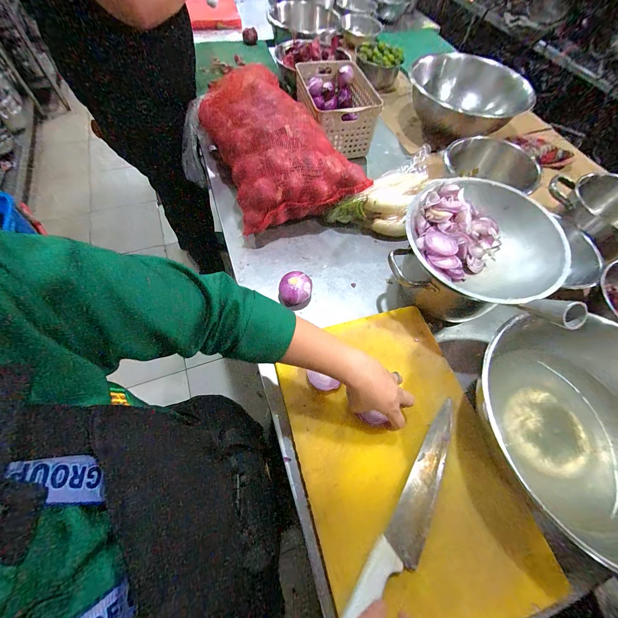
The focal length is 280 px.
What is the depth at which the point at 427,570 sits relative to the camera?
370 mm

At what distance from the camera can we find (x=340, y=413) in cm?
45.7

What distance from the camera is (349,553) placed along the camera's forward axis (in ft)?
1.172

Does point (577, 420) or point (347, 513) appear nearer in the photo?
point (347, 513)

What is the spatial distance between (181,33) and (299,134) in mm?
550

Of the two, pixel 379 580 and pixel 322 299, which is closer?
pixel 379 580

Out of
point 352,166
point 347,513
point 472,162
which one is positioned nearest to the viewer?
point 347,513

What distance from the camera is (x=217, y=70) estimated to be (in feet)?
3.301

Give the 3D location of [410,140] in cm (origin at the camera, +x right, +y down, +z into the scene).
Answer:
(35.3, -58.4, 97.1)

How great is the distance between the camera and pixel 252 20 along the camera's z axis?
1.415m

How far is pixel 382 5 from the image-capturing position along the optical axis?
1370mm

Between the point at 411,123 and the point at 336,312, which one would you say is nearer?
the point at 336,312

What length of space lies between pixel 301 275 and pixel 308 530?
0.414 metres

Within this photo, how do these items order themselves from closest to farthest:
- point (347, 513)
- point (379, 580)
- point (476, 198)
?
point (379, 580) < point (347, 513) < point (476, 198)

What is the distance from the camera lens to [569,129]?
6.474ft

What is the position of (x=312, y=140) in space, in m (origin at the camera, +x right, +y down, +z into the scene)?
(0.008, -0.365, 0.608)

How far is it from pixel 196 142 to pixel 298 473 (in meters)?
0.980

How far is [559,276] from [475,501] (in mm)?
370

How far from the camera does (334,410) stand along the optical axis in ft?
1.509

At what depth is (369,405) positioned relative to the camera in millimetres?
395

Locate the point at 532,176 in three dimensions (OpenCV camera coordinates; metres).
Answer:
(0.554, -0.327, 0.692)

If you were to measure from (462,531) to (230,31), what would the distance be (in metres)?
1.813

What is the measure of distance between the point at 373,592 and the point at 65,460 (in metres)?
0.366
